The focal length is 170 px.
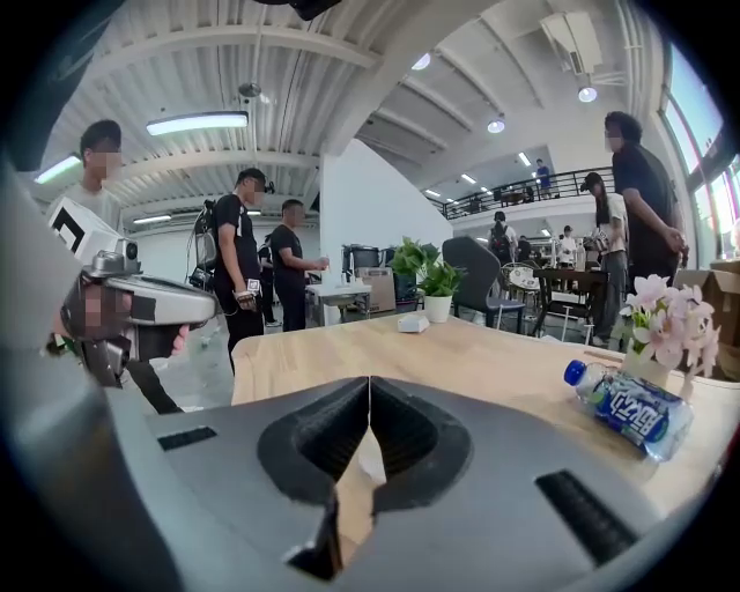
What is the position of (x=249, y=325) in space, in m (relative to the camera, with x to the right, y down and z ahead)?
(-0.808, 0.218, 1.044)

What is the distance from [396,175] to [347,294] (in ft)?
11.495

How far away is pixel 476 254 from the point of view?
84.0cm

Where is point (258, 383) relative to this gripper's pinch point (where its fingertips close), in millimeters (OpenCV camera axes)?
(-191, 110, 158)

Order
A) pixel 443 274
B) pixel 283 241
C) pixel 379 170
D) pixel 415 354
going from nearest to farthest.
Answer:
pixel 415 354 < pixel 443 274 < pixel 283 241 < pixel 379 170

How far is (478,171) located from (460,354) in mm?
7760

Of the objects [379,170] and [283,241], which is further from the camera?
[379,170]

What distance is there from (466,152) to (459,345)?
773.9 centimetres

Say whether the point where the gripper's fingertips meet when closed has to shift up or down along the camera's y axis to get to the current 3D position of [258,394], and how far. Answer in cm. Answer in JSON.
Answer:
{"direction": "down", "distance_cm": 11.3}

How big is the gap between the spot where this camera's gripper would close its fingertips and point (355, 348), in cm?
33.0

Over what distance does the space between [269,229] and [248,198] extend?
410.0 centimetres

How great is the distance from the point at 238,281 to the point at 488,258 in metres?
1.394

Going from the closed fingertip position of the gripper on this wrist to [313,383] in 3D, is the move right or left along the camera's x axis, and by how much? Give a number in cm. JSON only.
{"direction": "left", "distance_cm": 8.8}

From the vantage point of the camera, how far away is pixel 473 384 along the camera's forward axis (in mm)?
247

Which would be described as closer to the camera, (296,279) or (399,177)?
(296,279)

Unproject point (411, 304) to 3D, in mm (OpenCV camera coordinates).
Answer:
(790, 207, 3162)

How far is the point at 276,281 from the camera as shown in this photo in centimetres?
147.1

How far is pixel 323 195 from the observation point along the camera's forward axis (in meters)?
2.115

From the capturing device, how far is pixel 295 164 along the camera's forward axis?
7.340 ft

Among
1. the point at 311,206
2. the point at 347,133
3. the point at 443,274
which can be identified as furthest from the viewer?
the point at 311,206

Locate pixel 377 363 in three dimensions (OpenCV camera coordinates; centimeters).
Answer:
(1.9, 14.6, 34.8)

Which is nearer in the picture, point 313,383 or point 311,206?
point 313,383

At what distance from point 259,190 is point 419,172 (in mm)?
7936

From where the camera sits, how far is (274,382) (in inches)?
10.82

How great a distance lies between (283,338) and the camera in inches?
19.52

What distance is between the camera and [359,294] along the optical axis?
152.5cm

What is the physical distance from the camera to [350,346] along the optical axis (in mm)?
438
